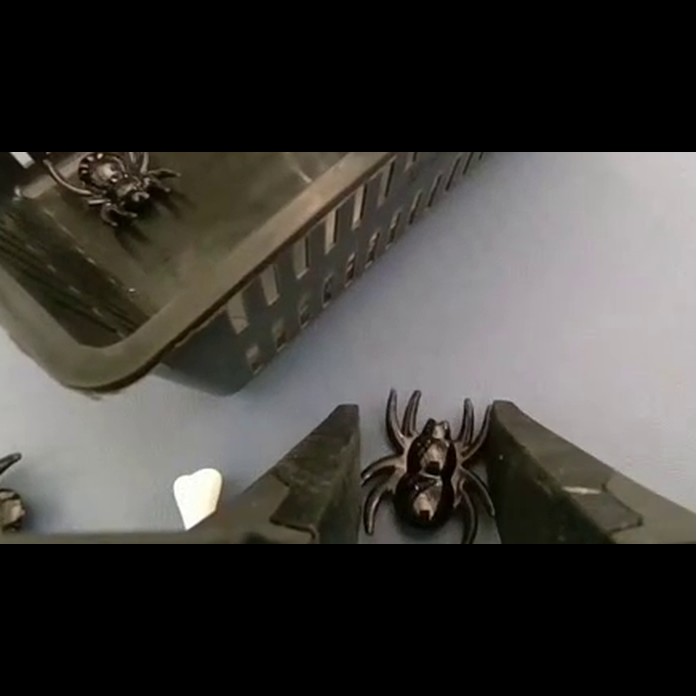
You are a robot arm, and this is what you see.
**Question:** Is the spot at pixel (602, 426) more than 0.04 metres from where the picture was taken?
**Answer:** yes

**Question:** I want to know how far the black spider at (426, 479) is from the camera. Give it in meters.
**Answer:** ~0.102 metres

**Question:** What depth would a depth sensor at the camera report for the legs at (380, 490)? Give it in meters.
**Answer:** ~0.104 metres

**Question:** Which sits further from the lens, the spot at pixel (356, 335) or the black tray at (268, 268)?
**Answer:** the spot at pixel (356, 335)

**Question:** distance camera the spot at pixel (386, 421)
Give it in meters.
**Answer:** ~0.111 metres

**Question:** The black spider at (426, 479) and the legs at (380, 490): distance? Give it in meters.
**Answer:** ~0.009 metres

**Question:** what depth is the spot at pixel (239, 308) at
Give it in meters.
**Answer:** ~0.078 metres

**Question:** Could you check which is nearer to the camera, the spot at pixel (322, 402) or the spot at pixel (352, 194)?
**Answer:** the spot at pixel (352, 194)

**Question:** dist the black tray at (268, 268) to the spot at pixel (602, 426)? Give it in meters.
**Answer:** ~0.080 metres

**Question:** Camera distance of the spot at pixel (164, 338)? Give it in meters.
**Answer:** ~0.063 metres

